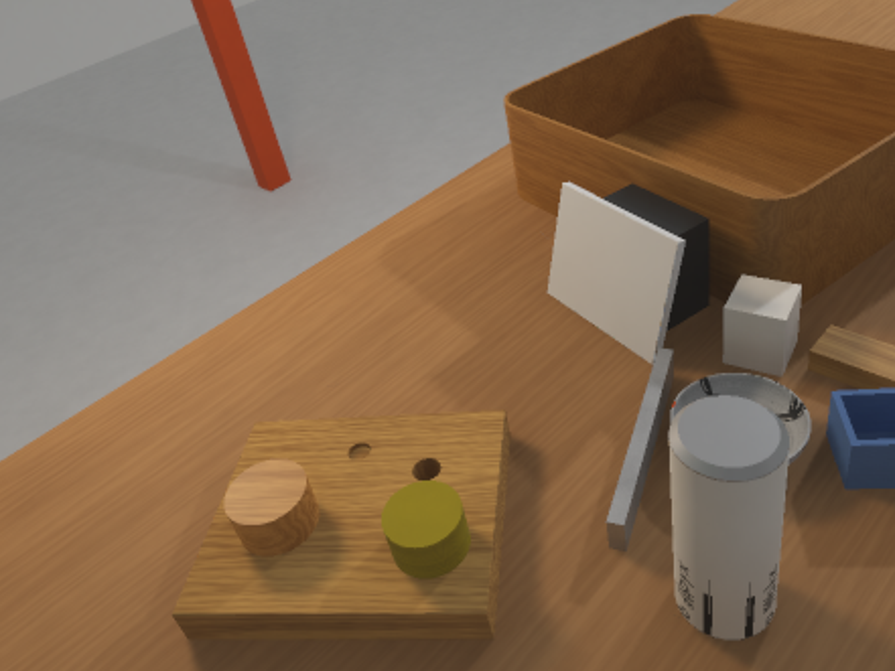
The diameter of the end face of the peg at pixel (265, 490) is 52 mm.
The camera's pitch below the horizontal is 38°.
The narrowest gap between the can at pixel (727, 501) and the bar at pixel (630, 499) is 34 mm.
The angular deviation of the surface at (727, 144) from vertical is 90°.
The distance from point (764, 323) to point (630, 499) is 167 mm.
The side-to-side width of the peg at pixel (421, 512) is 47 mm.
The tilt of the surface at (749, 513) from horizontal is 90°.
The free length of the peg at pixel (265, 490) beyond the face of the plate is 30 mm.
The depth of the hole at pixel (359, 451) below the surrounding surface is 4 mm.
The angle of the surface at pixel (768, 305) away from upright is 89°.
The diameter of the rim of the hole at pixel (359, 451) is 16 mm.
